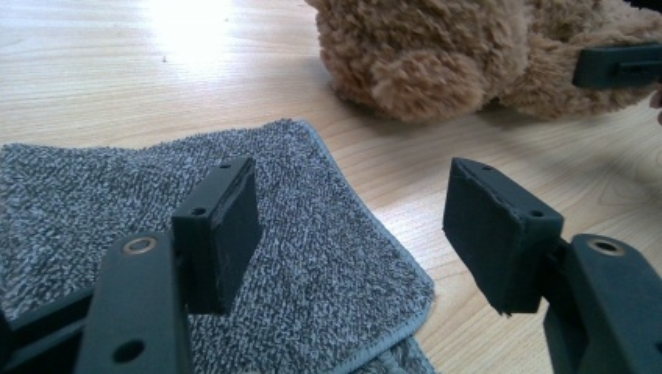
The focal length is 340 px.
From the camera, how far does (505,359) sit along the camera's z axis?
0.154 meters

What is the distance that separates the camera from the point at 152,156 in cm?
15.5

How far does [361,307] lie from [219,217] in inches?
3.46

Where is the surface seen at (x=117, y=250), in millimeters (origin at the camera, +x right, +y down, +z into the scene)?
(-43, 13, 69)

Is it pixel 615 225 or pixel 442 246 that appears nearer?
pixel 442 246

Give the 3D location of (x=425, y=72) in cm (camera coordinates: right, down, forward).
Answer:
(5.5, -6.5, 19.2)

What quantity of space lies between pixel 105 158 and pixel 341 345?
125mm

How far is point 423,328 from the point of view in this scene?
15.3 cm

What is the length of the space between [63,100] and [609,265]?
0.238 m

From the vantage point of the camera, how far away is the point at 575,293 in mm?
62

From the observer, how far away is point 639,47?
205 millimetres

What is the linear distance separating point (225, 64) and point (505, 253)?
0.732 ft

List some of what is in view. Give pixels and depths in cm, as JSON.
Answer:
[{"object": "grey terry cloth", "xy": [297, 257], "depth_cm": 14.6}]

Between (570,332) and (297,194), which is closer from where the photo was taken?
(570,332)

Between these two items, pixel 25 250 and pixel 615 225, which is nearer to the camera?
pixel 25 250

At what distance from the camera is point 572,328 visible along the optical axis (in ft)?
0.212

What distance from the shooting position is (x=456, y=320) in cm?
16.0

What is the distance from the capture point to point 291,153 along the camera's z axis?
7.14 inches
